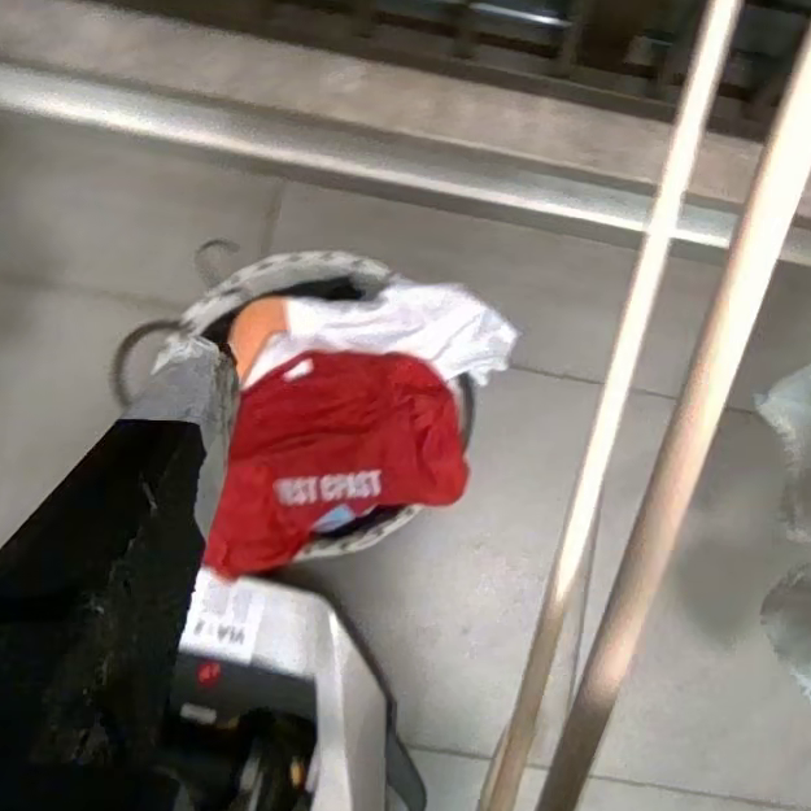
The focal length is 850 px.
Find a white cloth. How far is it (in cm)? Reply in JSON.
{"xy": [424, 321], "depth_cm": 98.3}
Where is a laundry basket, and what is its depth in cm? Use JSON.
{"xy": [332, 275], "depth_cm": 103.1}
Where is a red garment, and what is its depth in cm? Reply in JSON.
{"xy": [344, 435], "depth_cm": 93.1}
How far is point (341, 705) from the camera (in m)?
1.014
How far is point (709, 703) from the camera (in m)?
1.295
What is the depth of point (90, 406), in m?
1.273
